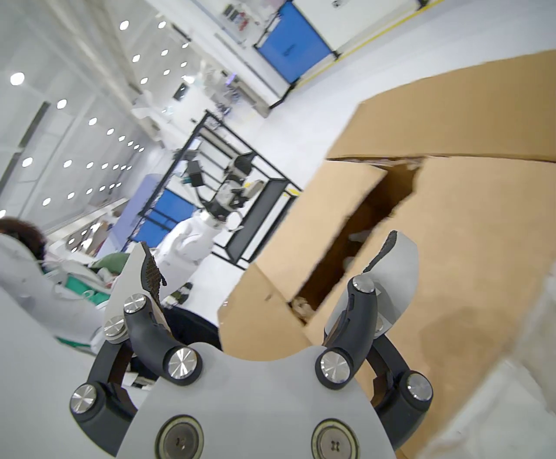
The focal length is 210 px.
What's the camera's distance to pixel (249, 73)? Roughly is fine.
157 inches.

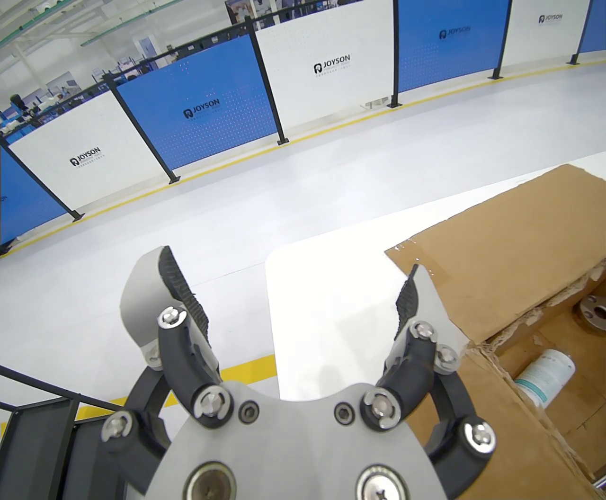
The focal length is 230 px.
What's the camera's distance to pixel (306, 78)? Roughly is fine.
90 inches.

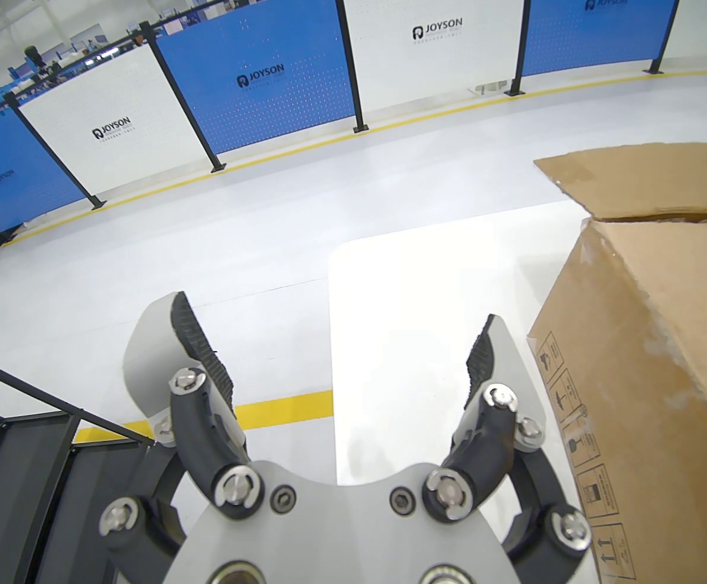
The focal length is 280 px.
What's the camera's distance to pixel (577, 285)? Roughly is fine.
8 inches.

